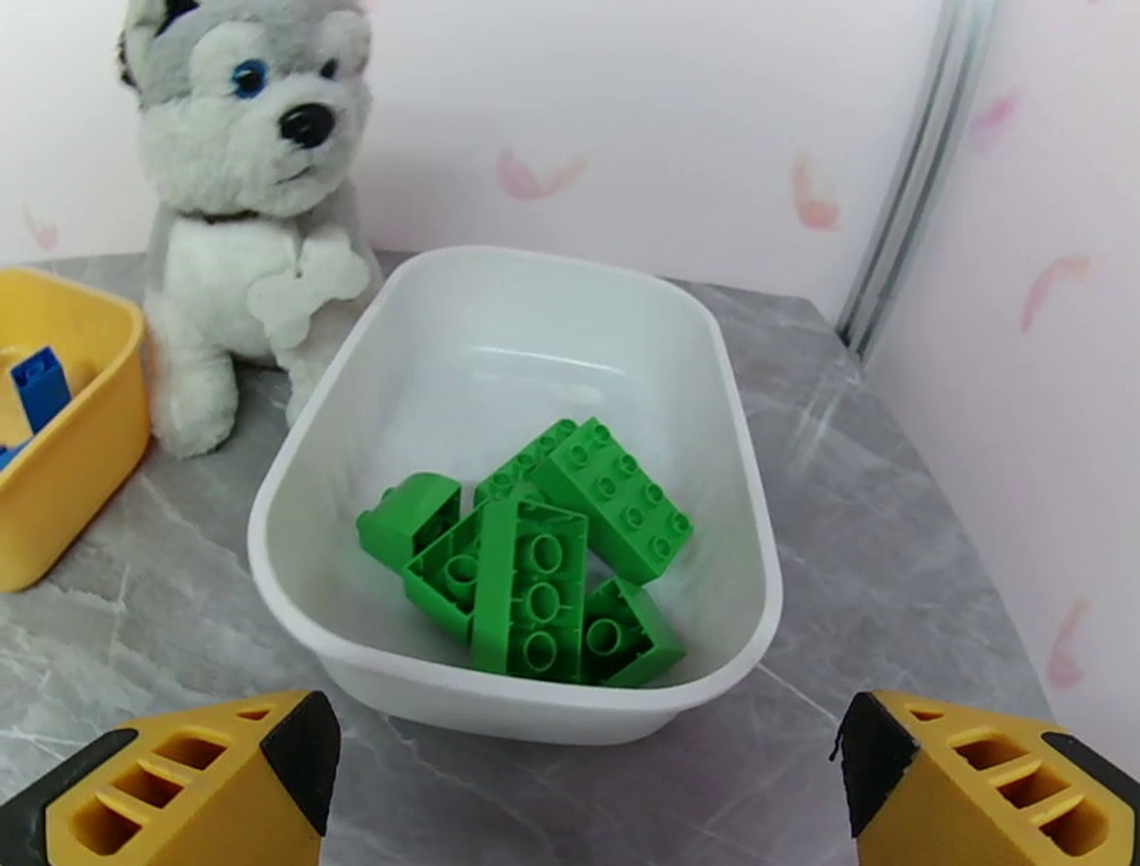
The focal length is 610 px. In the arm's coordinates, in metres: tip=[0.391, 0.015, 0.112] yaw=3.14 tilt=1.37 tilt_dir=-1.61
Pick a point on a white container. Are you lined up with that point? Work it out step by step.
White container: pixel (328, 428)
Spot straight below the gripper: (531, 848)
Gap right in the picture ≈ -0.087 m
Gap up in the picture ≈ 0.122 m
Picture right, in the arm's axes = (cos(yaw), sin(yaw)) = (cos(3.14), sin(3.14)) = (-1.000, 0.002)
Picture up, in the arm's axes = (-sin(yaw), cos(yaw)) = (-0.002, -1.000)
Move = gap right × picture right + gap up × picture up = -0.087 × (-1.000, 0.002) + 0.122 × (-0.002, -1.000) = (0.087, -0.122) m
New position = tip + move = (0.391, 0.015) + (0.087, -0.122) = (0.478, -0.107) m
Length of the move = √(0.087² + (-0.122)²) = 0.150 m
Lined up (within 0.02 m)? 0.150 ≥ 0.02, so no
